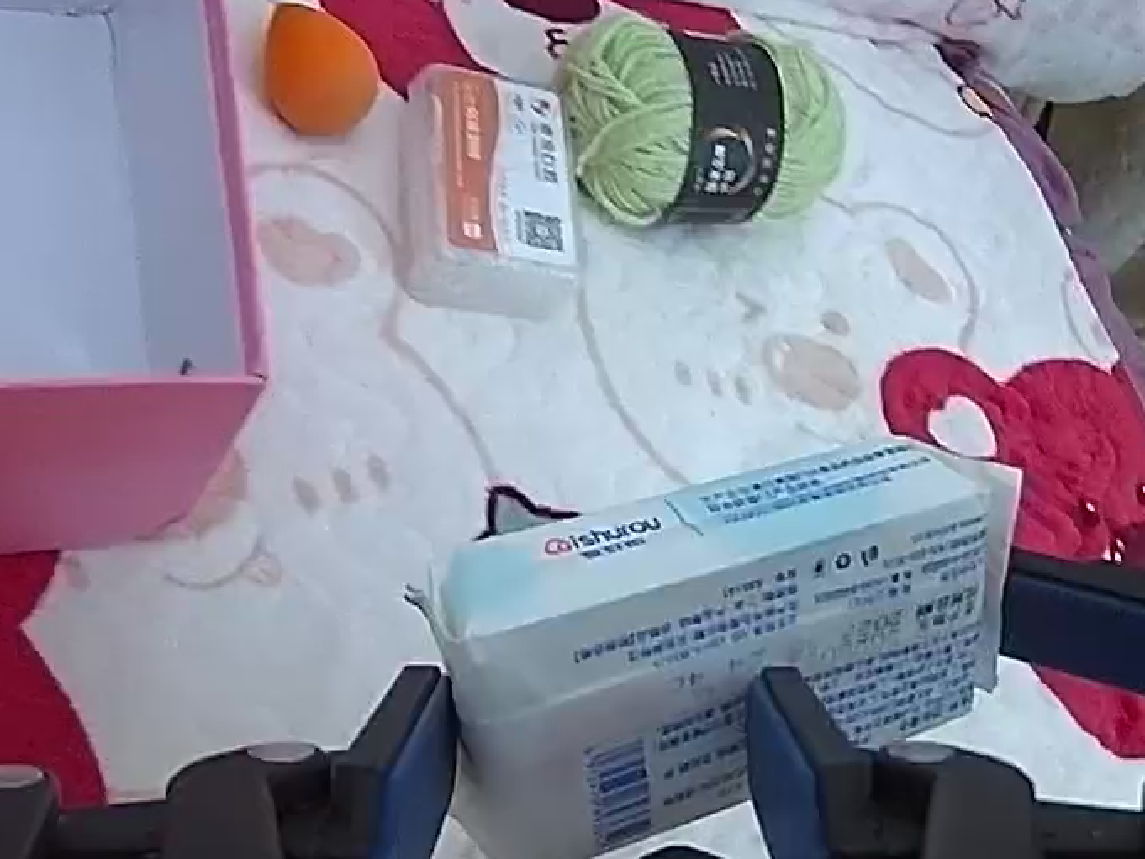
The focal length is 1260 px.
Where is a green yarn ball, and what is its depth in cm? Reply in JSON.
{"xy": [626, 76], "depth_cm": 46.0}
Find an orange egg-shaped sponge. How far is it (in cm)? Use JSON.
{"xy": [316, 68], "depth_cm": 43.0}
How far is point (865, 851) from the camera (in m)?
0.098
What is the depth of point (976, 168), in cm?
63.5
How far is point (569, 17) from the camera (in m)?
0.543
